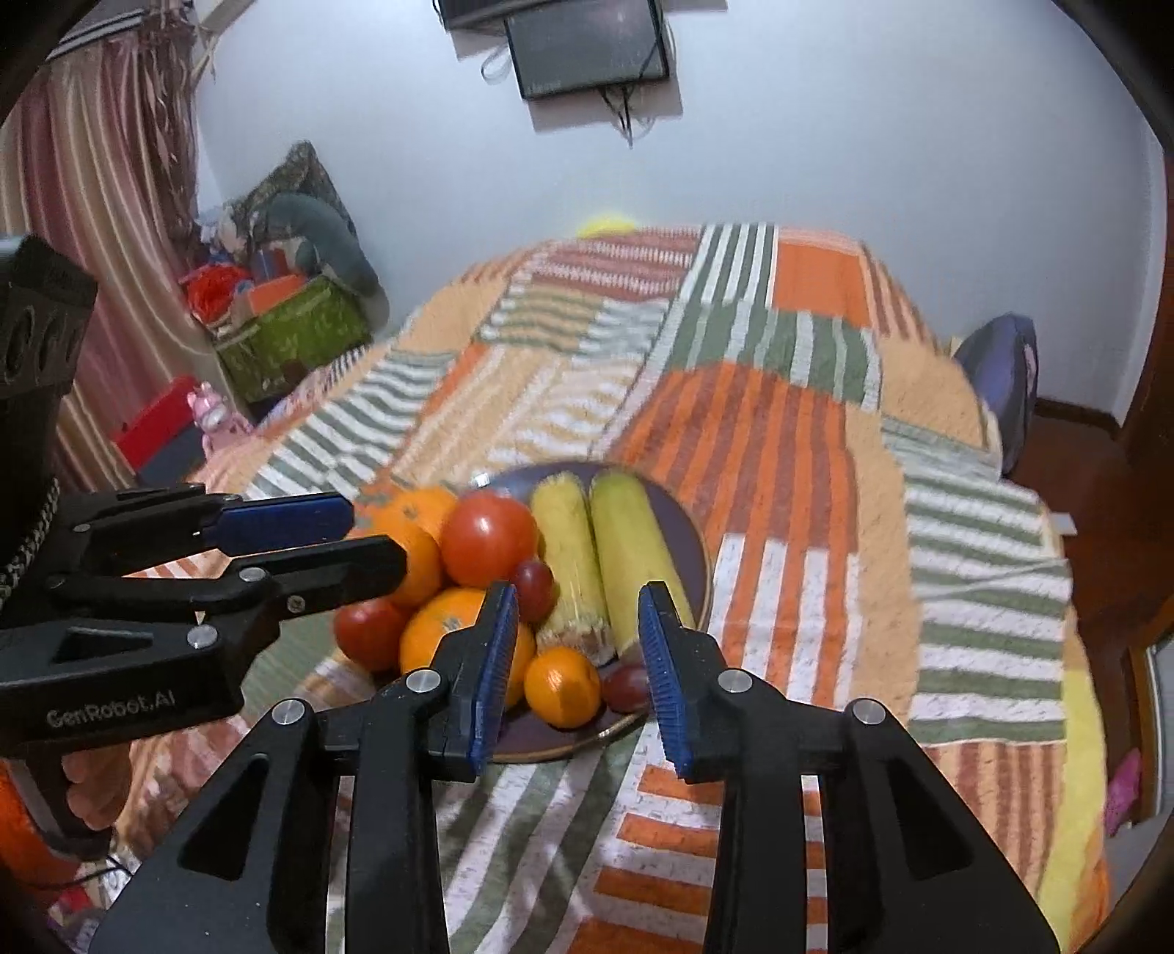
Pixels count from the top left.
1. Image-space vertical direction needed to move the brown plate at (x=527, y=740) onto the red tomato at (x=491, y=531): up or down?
up
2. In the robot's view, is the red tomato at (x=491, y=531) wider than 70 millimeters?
No
